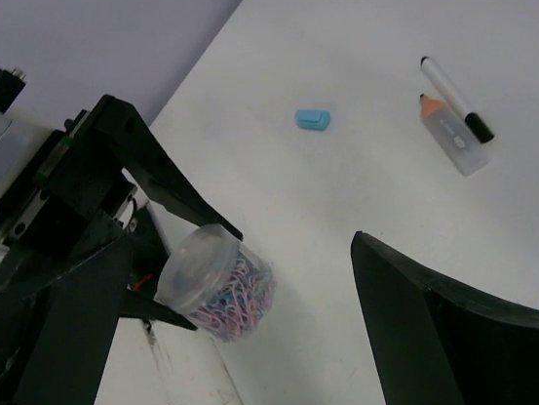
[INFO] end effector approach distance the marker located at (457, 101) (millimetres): 227
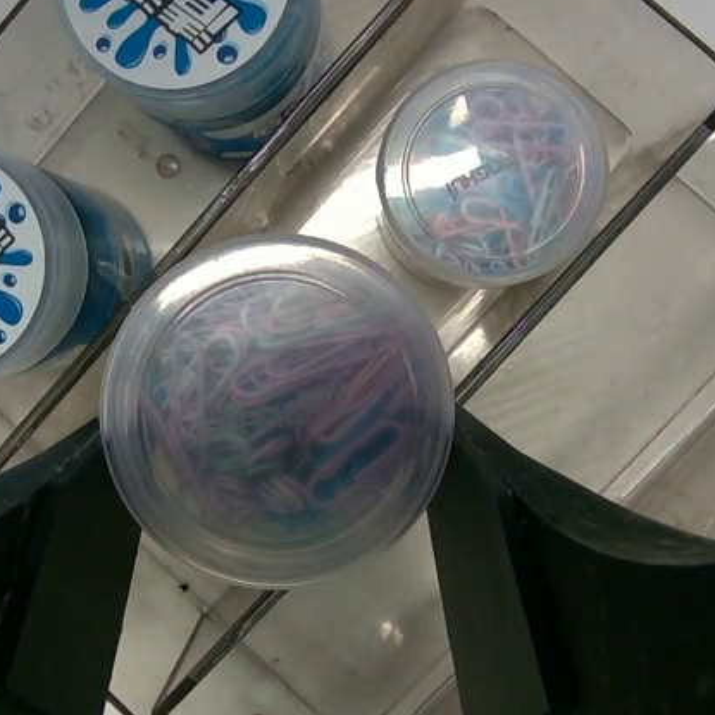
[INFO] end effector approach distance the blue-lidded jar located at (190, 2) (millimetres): 85
